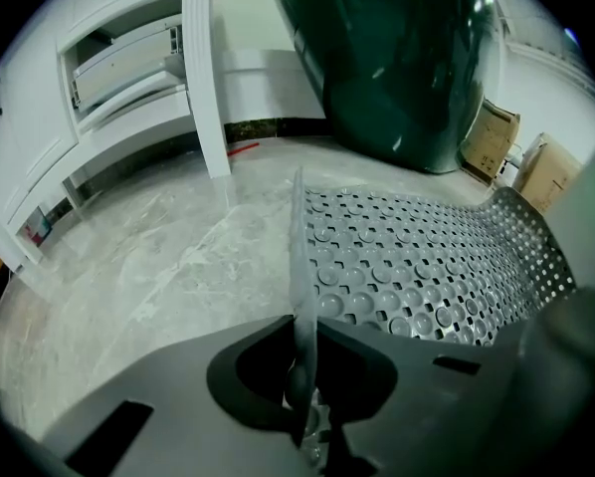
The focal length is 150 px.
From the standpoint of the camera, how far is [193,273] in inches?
5.68

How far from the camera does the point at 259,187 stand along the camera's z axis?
278mm

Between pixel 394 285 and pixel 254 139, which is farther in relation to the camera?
pixel 254 139

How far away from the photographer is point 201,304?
0.121 metres

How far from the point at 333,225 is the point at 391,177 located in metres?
0.286

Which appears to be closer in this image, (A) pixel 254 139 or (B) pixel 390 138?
(B) pixel 390 138

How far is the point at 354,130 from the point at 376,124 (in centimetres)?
7.9

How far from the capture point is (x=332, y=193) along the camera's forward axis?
0.836 ft

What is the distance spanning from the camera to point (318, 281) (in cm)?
13.9

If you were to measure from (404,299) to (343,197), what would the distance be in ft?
0.585

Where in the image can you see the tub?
[407,68]

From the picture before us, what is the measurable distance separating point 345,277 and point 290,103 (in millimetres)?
831

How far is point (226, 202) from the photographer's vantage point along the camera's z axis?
243mm

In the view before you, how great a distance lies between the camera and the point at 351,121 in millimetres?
406

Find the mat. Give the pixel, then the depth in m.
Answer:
(428, 278), 0.135 m

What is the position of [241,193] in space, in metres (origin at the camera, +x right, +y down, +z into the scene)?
(-0.103, -0.083, 0.263)

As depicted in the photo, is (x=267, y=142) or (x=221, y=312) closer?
(x=221, y=312)

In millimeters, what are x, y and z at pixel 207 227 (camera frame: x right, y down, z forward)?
(-129, -16, 198)

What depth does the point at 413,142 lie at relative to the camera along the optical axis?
350mm
